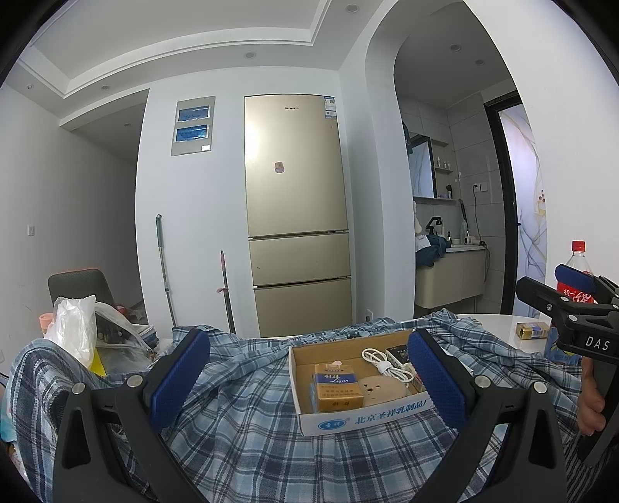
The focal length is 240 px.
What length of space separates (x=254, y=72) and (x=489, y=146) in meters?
2.16

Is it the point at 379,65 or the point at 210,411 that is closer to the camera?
the point at 210,411

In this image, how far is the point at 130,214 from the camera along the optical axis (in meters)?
2.88

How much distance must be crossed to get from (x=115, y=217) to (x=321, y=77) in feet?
10.30

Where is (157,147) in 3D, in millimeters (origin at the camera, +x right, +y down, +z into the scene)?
(-1179, -880, 1413)

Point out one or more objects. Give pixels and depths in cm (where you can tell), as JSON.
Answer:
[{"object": "white plastic bag", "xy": [74, 329]}, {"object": "coiled white cable", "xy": [387, 366]}, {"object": "checked shirt", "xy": [240, 422], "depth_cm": 24.7}, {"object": "yellow carton", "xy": [336, 389], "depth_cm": 25.1}, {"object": "white round table", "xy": [499, 329], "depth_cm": 41.2}, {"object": "shallow cardboard box", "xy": [360, 420], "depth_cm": 22.3}]

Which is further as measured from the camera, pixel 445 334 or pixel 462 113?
pixel 462 113

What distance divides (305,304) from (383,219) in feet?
2.24

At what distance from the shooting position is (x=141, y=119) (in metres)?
1.78

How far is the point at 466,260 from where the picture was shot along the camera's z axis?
150.5cm

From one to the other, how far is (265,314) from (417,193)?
5.722 feet

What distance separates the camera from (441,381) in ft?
0.22

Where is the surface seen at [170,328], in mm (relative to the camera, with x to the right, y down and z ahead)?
(-1075, 525, 1569)

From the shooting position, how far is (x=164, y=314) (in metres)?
1.55

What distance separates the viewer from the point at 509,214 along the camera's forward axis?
145.2cm

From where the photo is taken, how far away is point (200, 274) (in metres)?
1.59

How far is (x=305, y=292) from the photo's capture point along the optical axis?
1.23 m

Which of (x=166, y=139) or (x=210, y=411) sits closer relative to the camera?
(x=210, y=411)
